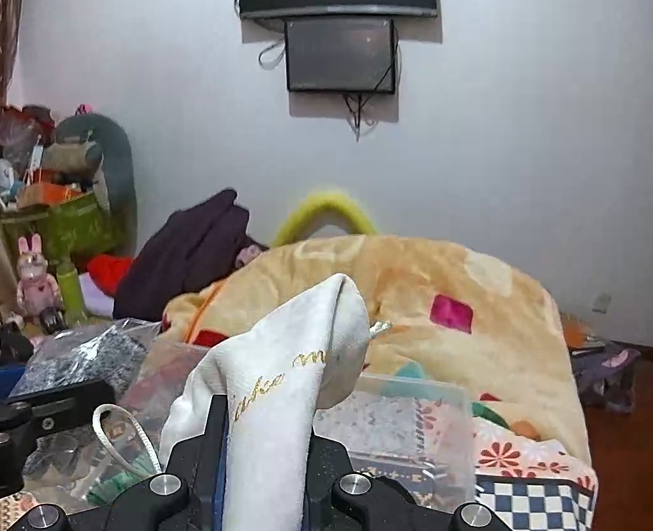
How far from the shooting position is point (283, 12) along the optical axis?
1.25m

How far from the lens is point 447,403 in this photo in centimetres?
25.4

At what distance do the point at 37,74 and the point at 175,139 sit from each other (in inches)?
38.23

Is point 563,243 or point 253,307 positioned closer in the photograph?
point 253,307

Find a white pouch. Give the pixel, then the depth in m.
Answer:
(271,433), 0.084 m

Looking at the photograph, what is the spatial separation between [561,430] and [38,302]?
1220mm

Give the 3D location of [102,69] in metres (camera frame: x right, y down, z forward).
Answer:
(-0.984, -0.963, 1.476)

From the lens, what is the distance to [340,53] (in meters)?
1.27

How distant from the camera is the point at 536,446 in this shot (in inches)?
12.38

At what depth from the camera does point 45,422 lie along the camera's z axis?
4.24 inches

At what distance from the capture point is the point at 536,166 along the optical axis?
135.2 cm

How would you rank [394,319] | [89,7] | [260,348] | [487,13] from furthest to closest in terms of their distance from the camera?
[89,7] → [487,13] → [394,319] → [260,348]

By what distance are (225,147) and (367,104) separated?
60.3 cm

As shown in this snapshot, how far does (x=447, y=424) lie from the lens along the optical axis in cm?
25.6

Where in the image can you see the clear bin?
(399, 427)

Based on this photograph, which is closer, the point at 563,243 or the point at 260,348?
the point at 260,348

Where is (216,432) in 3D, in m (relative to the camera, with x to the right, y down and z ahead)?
(-0.027, 0.042, 0.091)

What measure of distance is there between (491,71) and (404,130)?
42.6 centimetres

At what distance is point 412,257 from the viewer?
788 millimetres
